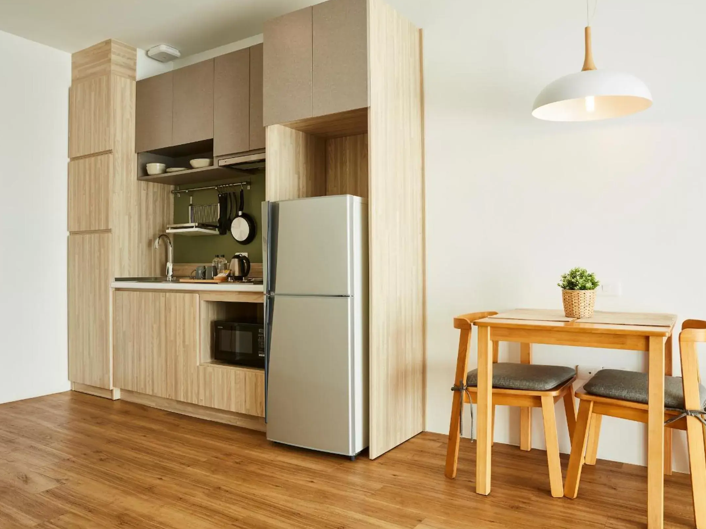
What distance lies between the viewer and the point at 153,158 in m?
4.49

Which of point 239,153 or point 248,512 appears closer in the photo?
point 248,512

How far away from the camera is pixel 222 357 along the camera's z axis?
3.66 m

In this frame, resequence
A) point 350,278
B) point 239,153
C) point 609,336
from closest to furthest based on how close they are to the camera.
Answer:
point 609,336 → point 350,278 → point 239,153

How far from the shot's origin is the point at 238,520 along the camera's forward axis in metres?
2.17

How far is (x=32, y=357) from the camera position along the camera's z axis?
4208 mm

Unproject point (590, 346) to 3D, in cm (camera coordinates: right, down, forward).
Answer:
(97, 33, 226)

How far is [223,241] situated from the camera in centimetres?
435

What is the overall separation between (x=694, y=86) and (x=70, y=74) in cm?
447

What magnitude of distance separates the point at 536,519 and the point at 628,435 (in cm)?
92

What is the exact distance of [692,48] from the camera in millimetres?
2659

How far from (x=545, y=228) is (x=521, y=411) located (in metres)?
1.02

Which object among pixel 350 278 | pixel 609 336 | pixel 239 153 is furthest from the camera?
pixel 239 153

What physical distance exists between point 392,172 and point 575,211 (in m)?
1.00

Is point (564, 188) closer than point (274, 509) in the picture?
No

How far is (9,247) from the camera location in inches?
161

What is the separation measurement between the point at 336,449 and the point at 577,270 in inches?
59.3

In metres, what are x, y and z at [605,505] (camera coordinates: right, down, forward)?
(1.05, 1.01, 2.33)

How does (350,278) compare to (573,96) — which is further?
(350,278)

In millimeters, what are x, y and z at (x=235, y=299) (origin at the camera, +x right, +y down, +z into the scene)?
(-753, 223, 3480)

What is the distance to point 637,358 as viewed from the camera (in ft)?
9.22

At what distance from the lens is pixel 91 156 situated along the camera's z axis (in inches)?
170

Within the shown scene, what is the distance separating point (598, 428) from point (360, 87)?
216 cm
